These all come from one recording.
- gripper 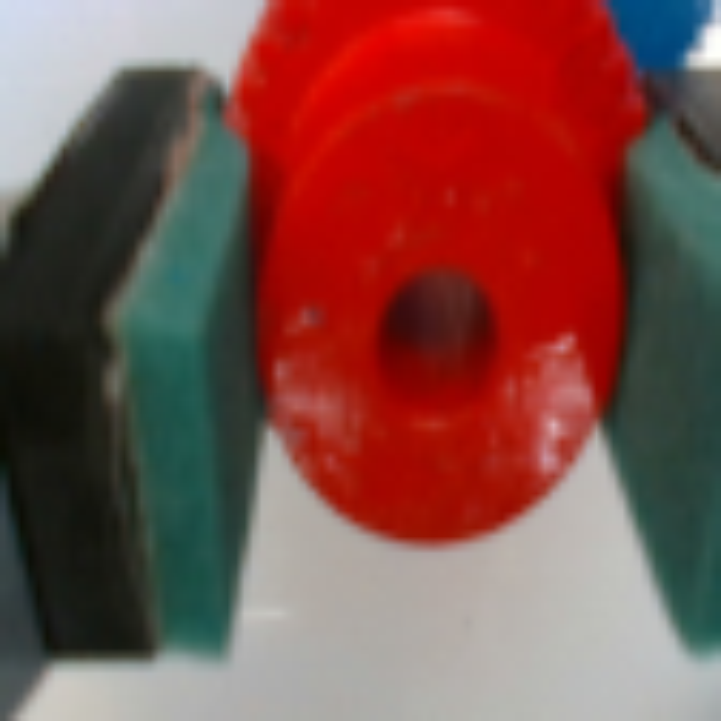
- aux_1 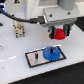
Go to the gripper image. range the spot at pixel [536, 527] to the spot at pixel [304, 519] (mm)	106
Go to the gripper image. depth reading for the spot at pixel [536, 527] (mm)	288
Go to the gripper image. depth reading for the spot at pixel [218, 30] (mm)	266
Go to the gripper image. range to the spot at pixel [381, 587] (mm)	290
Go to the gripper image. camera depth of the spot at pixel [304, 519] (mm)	279
